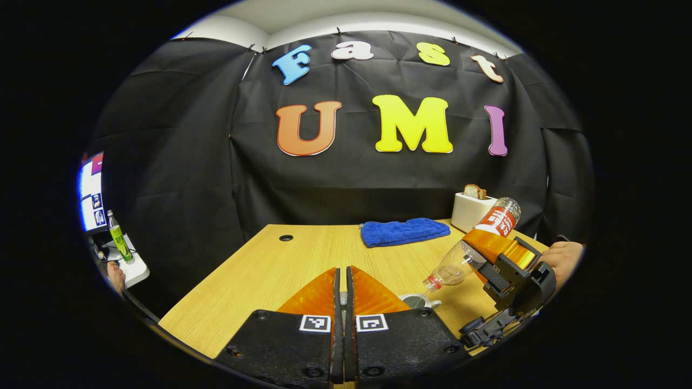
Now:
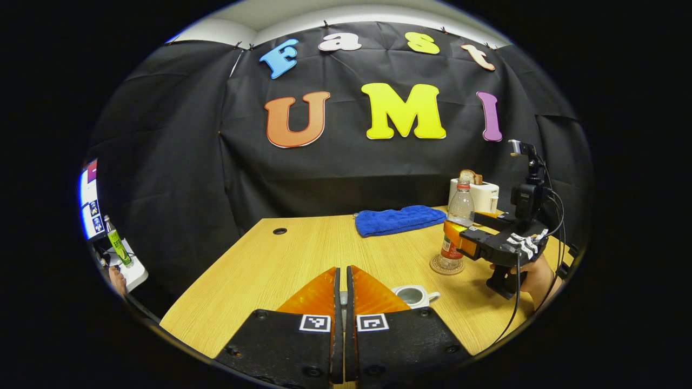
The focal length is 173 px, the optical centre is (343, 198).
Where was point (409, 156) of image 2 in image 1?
[416, 169]
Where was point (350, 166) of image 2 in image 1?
[358, 177]
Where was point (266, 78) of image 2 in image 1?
[278, 83]
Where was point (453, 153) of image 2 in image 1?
[459, 167]
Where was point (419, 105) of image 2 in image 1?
[428, 118]
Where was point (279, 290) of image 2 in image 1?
[286, 295]
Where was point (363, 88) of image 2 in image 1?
[374, 100]
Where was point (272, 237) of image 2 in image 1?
[278, 243]
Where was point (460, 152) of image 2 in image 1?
[465, 166]
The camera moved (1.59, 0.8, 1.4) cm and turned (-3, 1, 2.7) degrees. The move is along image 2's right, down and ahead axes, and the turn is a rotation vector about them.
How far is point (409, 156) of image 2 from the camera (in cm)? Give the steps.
Same point in image 1: (416, 169)
Lens distortion: too large to triangulate
Depth ≈ 63.0 cm
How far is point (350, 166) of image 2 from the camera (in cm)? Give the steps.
Same point in image 1: (358, 177)
Lens distortion: small
Corrected for the turn = (358, 177) rotated by (3, -1, -2.7) degrees = (354, 167)
Parallax in x = 354 - 350 = 4 px, too small to triangulate
Depth ≈ 65.8 cm
